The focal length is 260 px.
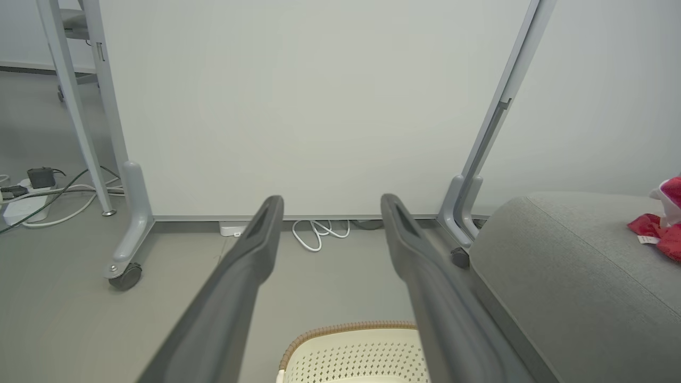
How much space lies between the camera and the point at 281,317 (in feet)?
1.99

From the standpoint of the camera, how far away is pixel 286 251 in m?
0.79

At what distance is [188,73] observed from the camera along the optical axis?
570 mm

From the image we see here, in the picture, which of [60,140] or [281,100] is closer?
[281,100]

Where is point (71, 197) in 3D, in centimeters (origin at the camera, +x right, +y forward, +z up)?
(-93.8, 86.0, -4.7)

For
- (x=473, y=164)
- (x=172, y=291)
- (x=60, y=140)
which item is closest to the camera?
(x=172, y=291)

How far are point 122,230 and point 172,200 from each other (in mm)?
226

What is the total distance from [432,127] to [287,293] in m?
0.62

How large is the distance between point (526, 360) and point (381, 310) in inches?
12.59

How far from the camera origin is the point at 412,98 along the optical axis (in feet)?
2.31

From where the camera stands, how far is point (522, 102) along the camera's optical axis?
779 mm

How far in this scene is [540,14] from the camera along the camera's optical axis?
0.65 meters

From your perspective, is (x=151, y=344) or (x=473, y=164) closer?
(x=151, y=344)

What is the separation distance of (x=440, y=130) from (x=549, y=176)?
53.8 centimetres

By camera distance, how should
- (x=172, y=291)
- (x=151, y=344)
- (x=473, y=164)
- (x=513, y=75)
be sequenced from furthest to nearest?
1. (x=473, y=164)
2. (x=513, y=75)
3. (x=172, y=291)
4. (x=151, y=344)

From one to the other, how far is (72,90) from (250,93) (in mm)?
496

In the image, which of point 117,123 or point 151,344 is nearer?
point 151,344

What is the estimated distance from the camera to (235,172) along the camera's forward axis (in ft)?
2.33

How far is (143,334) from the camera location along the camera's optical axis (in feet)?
1.72

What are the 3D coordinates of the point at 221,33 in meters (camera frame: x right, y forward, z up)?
(-0.256, 0.545, 0.322)

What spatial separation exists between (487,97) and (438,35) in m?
0.25

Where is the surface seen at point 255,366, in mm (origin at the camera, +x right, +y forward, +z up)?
(-171, 508, -367)

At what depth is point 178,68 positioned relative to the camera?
561mm
